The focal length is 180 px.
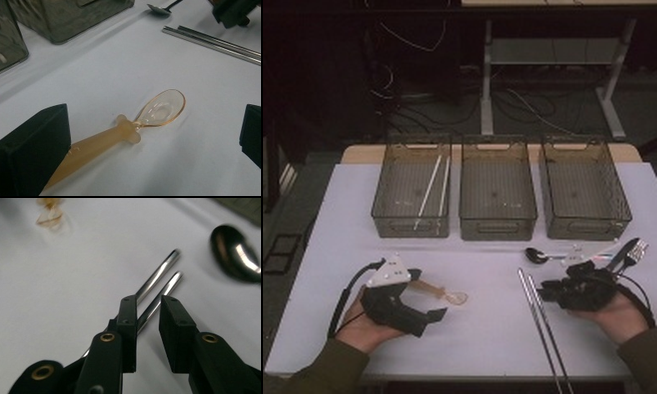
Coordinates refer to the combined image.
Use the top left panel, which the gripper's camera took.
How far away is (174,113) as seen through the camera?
167 millimetres

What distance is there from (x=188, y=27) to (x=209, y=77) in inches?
4.03

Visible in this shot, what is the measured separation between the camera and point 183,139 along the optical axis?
15.0 cm

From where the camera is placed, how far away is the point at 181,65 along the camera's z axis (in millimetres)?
209

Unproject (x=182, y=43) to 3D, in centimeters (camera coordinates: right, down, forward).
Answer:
(6.8, -7.1, 23.5)

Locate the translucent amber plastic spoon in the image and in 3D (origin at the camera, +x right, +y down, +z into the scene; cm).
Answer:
[128, 133], at (-0.1, 2.7, 14.1)

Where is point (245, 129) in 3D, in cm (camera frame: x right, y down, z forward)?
(5.4, 1.4, 8.1)

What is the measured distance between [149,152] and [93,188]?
48 millimetres

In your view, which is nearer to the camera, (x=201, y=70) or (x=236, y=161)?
(x=236, y=161)

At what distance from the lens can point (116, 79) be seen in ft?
0.605

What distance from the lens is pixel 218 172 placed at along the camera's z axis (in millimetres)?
136

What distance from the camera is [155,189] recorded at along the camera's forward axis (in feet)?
0.410

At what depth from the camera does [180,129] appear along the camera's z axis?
0.512 ft

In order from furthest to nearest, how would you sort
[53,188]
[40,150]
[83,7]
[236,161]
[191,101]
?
[83,7] > [191,101] > [236,161] > [53,188] > [40,150]

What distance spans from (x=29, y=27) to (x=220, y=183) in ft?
0.826

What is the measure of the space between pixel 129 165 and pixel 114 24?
0.187 m

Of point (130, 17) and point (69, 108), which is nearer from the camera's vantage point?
point (69, 108)

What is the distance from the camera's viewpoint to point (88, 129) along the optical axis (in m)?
0.148
